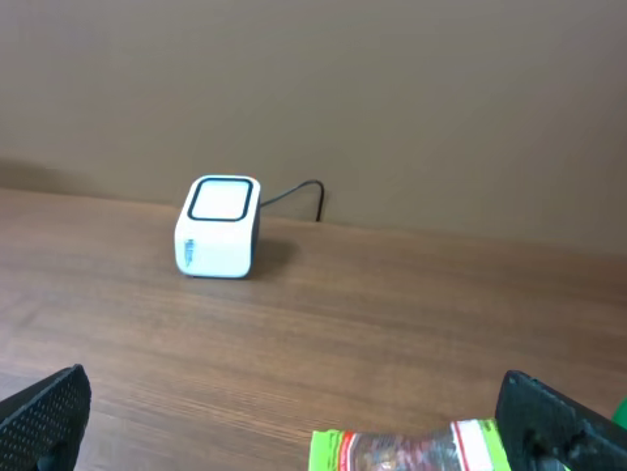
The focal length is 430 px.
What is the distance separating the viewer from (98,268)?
19.81 inches

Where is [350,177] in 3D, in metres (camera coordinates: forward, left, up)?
(0.613, -0.053, 0.084)

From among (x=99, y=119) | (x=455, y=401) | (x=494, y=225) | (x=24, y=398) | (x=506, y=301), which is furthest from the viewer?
(x=99, y=119)

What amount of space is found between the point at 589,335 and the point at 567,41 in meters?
0.324

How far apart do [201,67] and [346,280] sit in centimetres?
36.1

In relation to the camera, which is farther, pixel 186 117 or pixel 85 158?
pixel 85 158

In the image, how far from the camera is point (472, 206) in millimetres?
594

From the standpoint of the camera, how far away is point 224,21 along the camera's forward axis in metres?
0.554

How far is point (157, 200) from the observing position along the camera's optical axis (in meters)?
0.701

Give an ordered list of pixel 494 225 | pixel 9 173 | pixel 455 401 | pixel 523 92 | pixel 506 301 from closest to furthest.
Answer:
pixel 455 401
pixel 506 301
pixel 523 92
pixel 494 225
pixel 9 173

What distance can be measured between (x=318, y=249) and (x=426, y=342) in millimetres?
208

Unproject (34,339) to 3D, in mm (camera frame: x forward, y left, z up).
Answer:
(384, 262, -98)

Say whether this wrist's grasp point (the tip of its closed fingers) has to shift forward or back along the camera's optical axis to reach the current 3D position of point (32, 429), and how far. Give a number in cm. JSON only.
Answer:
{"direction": "back", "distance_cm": 2.2}

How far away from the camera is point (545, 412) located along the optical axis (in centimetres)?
7.9

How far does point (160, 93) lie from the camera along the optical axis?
0.617 m

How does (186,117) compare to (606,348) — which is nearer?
(606,348)

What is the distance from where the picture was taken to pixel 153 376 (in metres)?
0.349

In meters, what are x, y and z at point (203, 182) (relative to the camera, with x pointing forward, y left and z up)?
(0.539, 0.142, 0.068)

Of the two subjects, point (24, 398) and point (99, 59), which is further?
point (99, 59)

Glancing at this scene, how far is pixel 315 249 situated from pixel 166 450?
0.325 m

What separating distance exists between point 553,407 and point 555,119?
1.776 feet

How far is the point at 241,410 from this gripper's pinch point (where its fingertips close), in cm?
25.3

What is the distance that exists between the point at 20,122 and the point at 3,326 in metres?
0.452

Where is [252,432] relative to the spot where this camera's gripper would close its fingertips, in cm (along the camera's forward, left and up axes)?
(20.9, 3.9, -10.8)

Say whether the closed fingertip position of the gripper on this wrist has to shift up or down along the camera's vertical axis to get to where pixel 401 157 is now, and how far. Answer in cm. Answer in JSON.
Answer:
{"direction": "up", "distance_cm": 14.1}

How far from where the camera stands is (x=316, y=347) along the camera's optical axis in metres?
0.389

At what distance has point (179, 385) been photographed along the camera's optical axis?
0.341 m
